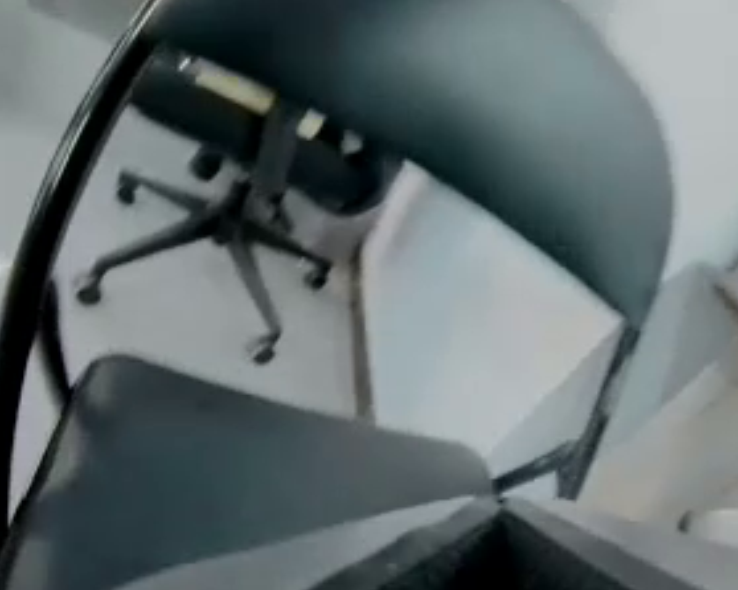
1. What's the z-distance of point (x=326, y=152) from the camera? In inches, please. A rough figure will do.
30 in.
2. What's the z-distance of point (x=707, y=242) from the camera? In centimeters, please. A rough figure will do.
32 cm.
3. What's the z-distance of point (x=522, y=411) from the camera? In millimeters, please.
484 mm.
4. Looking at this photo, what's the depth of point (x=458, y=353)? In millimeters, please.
661 mm.
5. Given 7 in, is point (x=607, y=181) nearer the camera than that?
No.
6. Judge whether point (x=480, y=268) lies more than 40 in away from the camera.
No.
